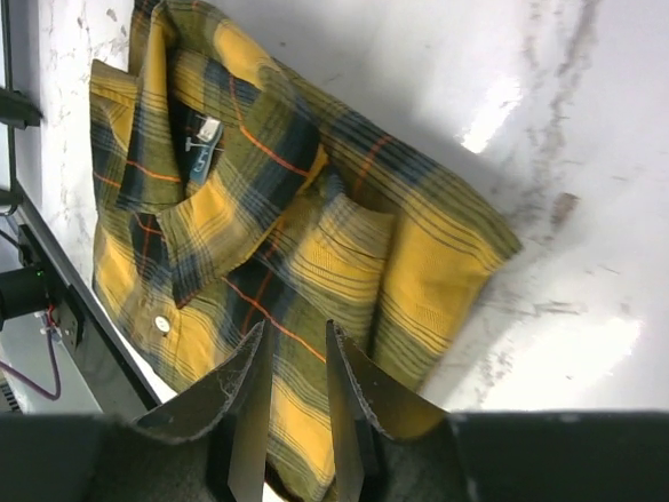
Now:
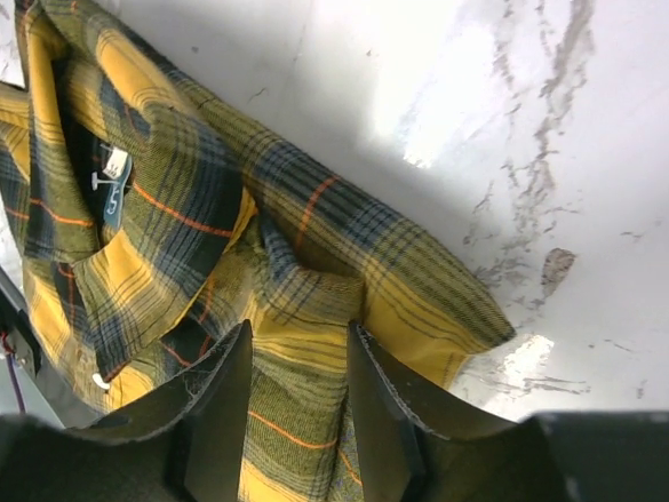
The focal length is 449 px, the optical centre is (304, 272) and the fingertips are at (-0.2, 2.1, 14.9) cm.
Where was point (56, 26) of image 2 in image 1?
[174, 21]
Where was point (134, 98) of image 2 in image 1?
[250, 64]
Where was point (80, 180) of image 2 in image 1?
[175, 143]
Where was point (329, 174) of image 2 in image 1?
[388, 134]
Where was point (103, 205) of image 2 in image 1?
[191, 165]
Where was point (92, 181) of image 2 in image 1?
[185, 144]
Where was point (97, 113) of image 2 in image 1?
[198, 89]
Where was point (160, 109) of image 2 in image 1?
[271, 70]
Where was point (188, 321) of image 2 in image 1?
[253, 262]
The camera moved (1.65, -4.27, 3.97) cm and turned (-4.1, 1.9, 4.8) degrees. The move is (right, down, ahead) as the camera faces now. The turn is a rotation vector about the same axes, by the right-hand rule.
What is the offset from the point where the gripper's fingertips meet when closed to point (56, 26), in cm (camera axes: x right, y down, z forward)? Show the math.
In image 1: (174, 21)
Lens distortion: small
Without the rotation = (174, 21) rotated by (4.1, -1.9, -4.8) degrees = (128, -13)
Shift in x = 128 - 56 = 72 px
Pixels from centre = 128 - 304 = -176 px
Depth = (focal length × move right - pixels from centre × move ahead) / shift = (449 × 1.65 - (-176) × 3.97) / 72 = (740.85 - (-698.72)) / 72 = 1439.57 / 72 = 20.0 cm
Right of the camera ≈ -11.2 cm
Down from the camera ≈ -11.1 cm
From the fingertips = (right, down, depth) - fingertips = (-11.2, -11.1, 20.0) - (-0.2, 2.1, 14.9) = (-11.0, -13.2, 5.1) cm
Between the fingers? no
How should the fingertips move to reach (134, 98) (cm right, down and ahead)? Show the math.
In image 1: (250, 64)
Lens distortion: small
Without the rotation = (250, 64) rotated by (4.1, -1.9, -4.8) degrees = (213, 29)
Shift in x = 213 - 134 = 79 px
Pixels from centre = 213 - 304 = -91 px
Depth = (focal length × move right - pixels from centre × move ahead) / shift = (449 × 1.65 - (-91) × 3.97) / 79 = (740.85 - (-361.27)) / 79 = 1102.12 / 79 = 14.0 cm
Right of the camera = (x - centre x) × depth / focal length = (134 - 304) × 14.0 / 449 = -5.3 cm
Down from the camera = (y - centre y) × depth / focal length = (98 - 272) × 14.0 / 449 = -5.4 cm
From the fingertips = (right, down, depth) - fingertips = (-5.3, -5.4, 14.0) - (-0.2, 2.1, 14.9) = (-5.1, -7.5, -0.9) cm
Between the fingers? no
